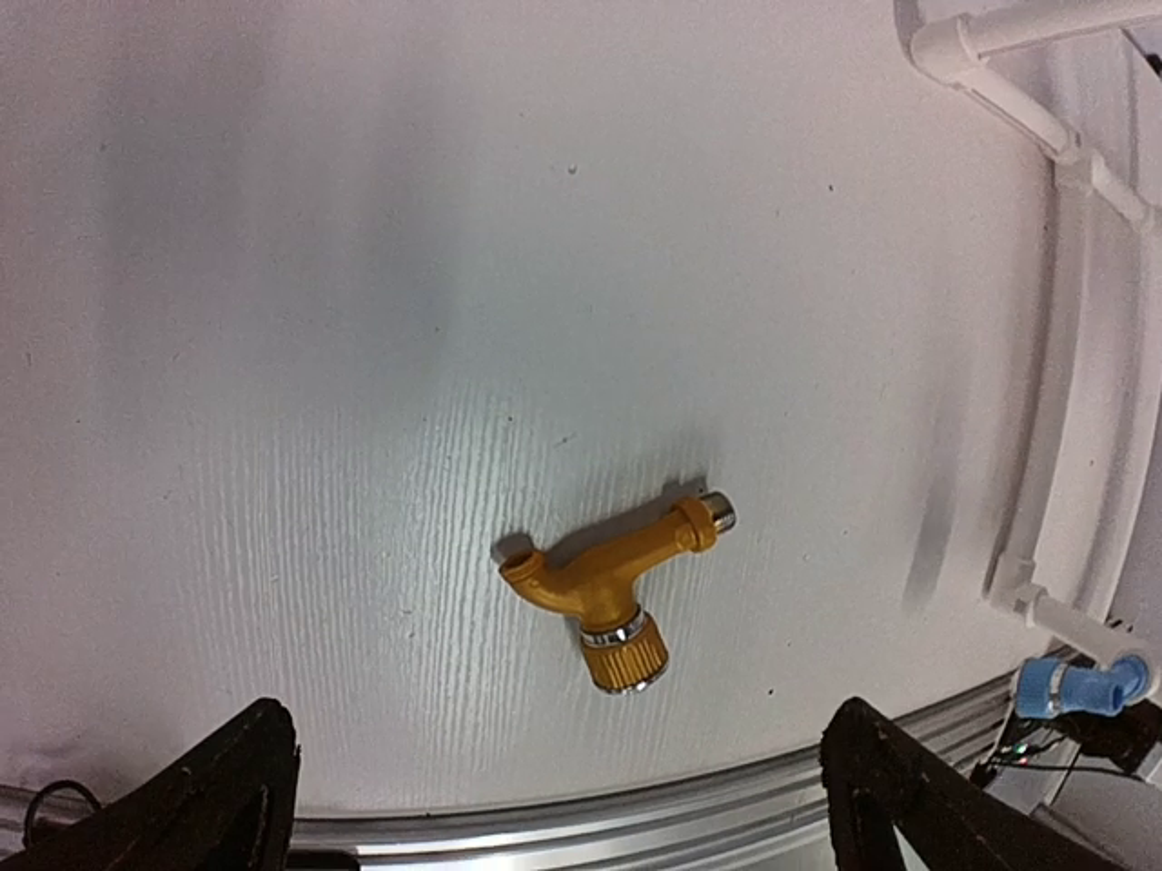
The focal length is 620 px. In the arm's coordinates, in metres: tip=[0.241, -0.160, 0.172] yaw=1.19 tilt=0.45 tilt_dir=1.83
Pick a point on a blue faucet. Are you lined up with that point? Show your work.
Blue faucet: at (1072, 686)
Spot straight below the gripper: (417, 478)
Offset right in the image ≈ 0.323 m
Offset up in the image ≈ -0.129 m
Image right, in the arm's axes = (cos(yaw), sin(yaw)) = (cos(1.19), sin(1.19)) = (0.372, 0.928)
Image up, in the arm's axes = (-sin(yaw), cos(yaw)) = (-0.928, 0.372)
Move = offset right × image right + offset up × image up = 0.323 × (0.372, 0.928) + (-0.129) × (-0.928, 0.372) = (0.240, 0.252) m
New position = tip + move = (0.241, -0.160) + (0.240, 0.252) = (0.481, 0.092) m
Length of the move = √(0.240² + 0.252²) = 0.348 m
Lined up (within 0.02 m)? 0.348 ≥ 0.02, so no
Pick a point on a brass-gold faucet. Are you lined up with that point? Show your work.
Brass-gold faucet: at (609, 581)
Spot straight below the gripper: (417, 478)
Offset right in the image ≈ 0.077 m
Offset up in the image ≈ -0.049 m
Image right, in the arm's axes = (cos(yaw), sin(yaw)) = (cos(1.19), sin(1.19)) = (0.372, 0.928)
Image up, in the arm's axes = (-sin(yaw), cos(yaw)) = (-0.928, 0.372)
Move = offset right × image right + offset up × image up = 0.077 × (0.372, 0.928) + (-0.049) × (-0.928, 0.372) = (0.074, 0.053) m
New position = tip + move = (0.241, -0.160) + (0.074, 0.053) = (0.315, -0.107) m
Length of the move = √(0.074² + 0.053²) = 0.091 m
Lined up (within 0.02 m)? 0.091 ≥ 0.02, so no
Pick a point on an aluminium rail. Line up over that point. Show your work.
Aluminium rail: at (600, 826)
Spot straight below the gripper: (417, 478)
Offset right in the image ≈ 0.085 m
Offset up in the image ≈ -0.229 m
Image right, in the arm's axes = (cos(yaw), sin(yaw)) = (cos(1.19), sin(1.19)) = (0.372, 0.928)
Image up, in the arm's axes = (-sin(yaw), cos(yaw)) = (-0.928, 0.372)
Move = offset right × image right + offset up × image up = 0.085 × (0.372, 0.928) + (-0.229) × (-0.928, 0.372) = (0.244, -0.006) m
New position = tip + move = (0.241, -0.160) + (0.244, -0.006) = (0.485, -0.166) m
Length of the move = √(0.244² + (-0.006)²) = 0.244 m
Lined up already (within 0.02 m)? 0.244 ≥ 0.02, so no
